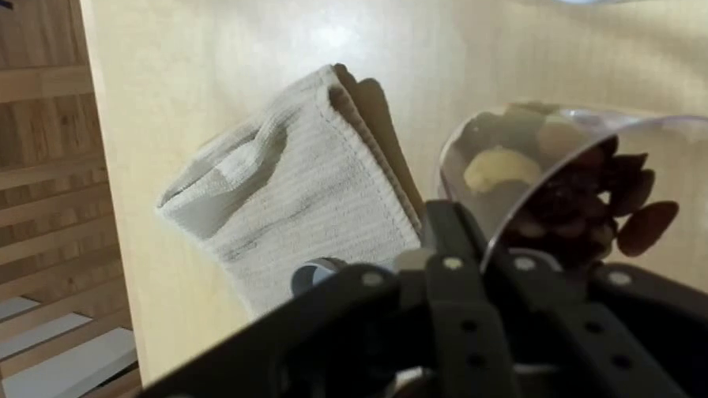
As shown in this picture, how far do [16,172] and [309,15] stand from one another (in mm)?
467

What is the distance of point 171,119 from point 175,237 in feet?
0.371

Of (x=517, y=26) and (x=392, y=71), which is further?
(x=392, y=71)

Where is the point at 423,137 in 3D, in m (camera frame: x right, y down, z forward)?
(0.045, -0.040, 0.380)

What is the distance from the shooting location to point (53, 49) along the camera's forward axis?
73.12 inches

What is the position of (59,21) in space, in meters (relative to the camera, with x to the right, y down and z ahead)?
(-0.918, -0.555, 1.800)

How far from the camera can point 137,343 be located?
61.9 cm

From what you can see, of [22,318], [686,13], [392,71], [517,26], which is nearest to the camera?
[686,13]

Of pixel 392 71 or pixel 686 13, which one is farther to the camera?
pixel 392 71

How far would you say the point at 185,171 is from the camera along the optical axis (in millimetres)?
441

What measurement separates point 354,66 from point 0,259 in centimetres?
53.9

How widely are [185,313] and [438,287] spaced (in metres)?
0.490

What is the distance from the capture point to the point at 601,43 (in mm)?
312

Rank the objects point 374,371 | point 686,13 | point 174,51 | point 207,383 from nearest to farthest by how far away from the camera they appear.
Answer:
point 207,383 < point 374,371 < point 686,13 < point 174,51

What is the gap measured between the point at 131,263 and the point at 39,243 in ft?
0.706

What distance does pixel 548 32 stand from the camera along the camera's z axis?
325mm

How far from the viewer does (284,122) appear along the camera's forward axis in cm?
40.6

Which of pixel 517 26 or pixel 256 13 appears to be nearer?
pixel 517 26

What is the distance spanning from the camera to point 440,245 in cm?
14.0

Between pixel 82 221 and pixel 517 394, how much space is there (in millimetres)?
768

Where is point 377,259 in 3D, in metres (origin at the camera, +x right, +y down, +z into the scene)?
(0.016, 0.042, 0.404)

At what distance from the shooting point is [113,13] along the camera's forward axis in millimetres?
501

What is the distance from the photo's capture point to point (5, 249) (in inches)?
27.23
